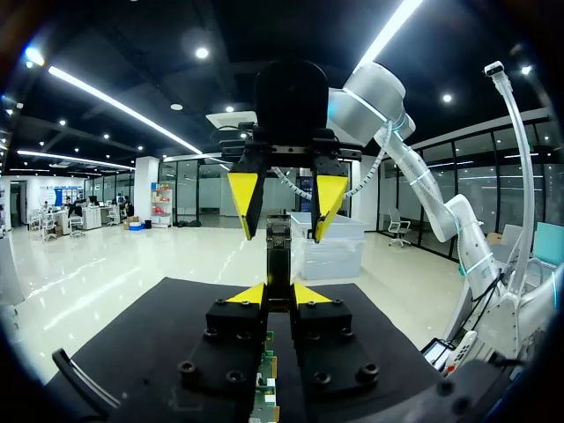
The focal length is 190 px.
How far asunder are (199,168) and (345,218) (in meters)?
4.856

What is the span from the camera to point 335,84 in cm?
213.6

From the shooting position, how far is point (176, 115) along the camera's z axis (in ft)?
9.374

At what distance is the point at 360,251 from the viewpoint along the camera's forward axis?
2.321 metres

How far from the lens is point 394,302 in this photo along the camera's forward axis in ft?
5.344

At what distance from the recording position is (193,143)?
4.637 meters

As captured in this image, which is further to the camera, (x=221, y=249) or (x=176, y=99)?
(x=221, y=249)

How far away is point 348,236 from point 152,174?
609.8cm

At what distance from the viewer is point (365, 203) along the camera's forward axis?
529.6 centimetres

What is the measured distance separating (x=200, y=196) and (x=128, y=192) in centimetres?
329.4

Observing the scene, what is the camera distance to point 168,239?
385.8 cm

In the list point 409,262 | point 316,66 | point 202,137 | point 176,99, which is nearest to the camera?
point 316,66

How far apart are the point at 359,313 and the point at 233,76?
285.8 cm

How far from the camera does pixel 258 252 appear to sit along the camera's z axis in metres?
3.416

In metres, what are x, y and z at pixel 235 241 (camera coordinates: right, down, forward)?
(-1.097, 0.625, 4.110)

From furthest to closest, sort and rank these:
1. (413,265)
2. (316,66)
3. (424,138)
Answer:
(424,138) → (413,265) → (316,66)

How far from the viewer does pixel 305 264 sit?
7.323ft

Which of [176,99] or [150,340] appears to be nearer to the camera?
[150,340]

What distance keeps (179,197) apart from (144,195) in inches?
50.40

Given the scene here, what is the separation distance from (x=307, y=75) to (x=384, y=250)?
4361 millimetres

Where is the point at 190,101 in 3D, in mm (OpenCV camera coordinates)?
(-1625, -1970, 2506)

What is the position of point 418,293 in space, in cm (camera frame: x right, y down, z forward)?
(168.9, 98.8, 172.5)

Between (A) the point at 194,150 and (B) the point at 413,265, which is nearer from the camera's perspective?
(B) the point at 413,265
